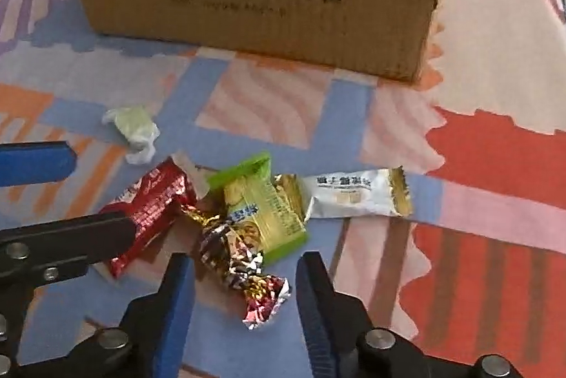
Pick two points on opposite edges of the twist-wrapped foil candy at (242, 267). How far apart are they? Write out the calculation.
Actual span ≈ 4.7 cm
Opposite edges: (206, 213), (274, 315)
Span in the image = √((274 − 206)² + (315 − 213)²) = 123 px
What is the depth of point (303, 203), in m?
0.160
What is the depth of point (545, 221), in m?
0.144
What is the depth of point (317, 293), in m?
0.096
